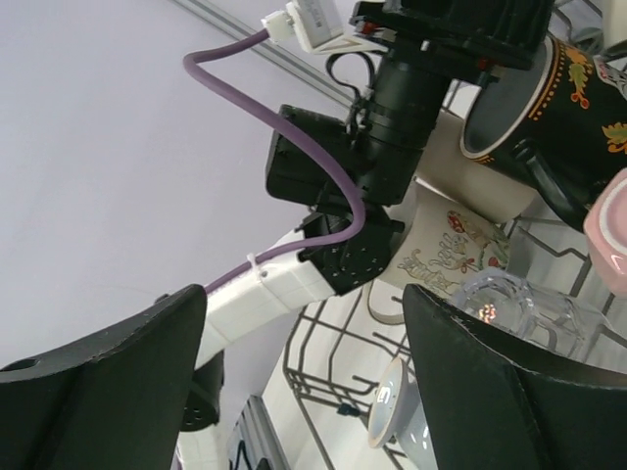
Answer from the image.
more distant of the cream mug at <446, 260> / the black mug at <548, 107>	cream mug
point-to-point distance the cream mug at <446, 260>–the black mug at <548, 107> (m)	0.15
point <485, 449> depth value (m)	0.08
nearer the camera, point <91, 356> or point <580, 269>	point <91, 356>
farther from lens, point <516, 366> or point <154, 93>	point <154, 93>
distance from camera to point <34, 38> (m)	0.70
